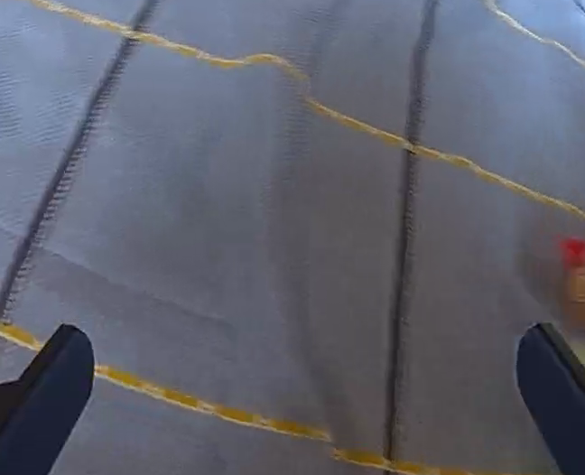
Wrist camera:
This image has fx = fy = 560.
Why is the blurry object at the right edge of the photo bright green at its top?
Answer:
Its top is red, not green.
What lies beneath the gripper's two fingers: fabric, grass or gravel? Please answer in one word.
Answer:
Fabric
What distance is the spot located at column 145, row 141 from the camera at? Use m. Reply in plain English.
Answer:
The spot located at column 145, row 141 sits about 0.230 m away.
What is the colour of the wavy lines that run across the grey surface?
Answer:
Yellow
